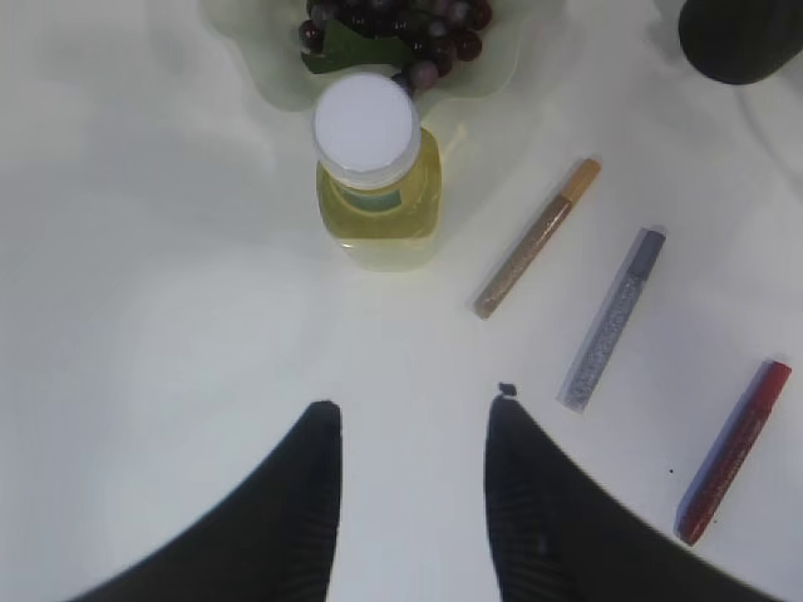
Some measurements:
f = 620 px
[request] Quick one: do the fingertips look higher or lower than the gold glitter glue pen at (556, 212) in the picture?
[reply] lower
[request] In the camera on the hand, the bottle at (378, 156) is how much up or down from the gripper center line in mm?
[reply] up 34 mm
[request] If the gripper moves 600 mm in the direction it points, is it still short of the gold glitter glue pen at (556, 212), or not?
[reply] no
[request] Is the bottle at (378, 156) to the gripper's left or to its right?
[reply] left
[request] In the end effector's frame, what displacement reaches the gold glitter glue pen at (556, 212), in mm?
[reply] right 99 mm / down 34 mm / forward 304 mm
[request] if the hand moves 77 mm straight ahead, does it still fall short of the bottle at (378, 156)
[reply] yes
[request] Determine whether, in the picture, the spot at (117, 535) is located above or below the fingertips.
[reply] below
